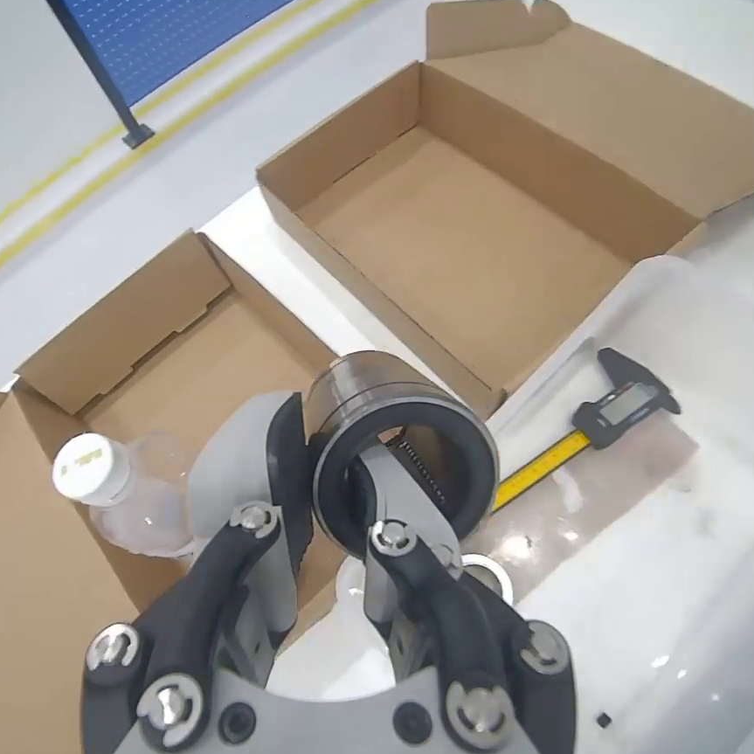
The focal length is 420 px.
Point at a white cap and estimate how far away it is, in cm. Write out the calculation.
Location: (93, 465)
Endpoints: (57, 455), (126, 483)
Size in the image = √((126 - 57)² + (483 - 455)²) = 74 px
True size ≈ 3.3 cm
Distance = focal length · true size / size in the image = 420 · 3.3 / 74 = 18.7 cm
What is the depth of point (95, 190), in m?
1.815
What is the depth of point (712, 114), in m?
0.387
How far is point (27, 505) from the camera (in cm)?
32.6
